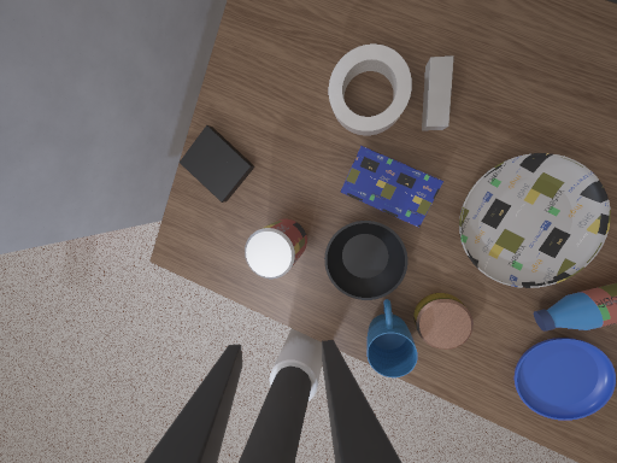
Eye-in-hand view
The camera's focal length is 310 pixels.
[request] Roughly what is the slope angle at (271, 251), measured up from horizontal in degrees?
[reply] 0 deg.
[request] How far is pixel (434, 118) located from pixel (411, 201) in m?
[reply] 0.120 m.
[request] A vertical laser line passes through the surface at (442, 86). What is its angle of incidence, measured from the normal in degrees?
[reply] 0 deg.
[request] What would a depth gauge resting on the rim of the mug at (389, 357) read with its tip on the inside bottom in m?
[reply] 0.071 m.
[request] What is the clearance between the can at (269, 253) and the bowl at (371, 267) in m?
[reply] 0.036 m.
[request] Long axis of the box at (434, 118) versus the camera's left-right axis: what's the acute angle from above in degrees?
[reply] 90 deg.
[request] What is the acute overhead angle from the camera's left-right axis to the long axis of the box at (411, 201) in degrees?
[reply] 24 deg.
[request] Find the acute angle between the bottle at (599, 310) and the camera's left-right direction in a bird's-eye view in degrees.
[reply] 21 deg.
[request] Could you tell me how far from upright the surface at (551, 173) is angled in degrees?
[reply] 69 deg.
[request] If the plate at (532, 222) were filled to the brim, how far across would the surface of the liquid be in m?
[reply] 0.193 m.
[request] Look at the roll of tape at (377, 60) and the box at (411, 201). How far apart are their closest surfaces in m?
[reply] 0.019 m.
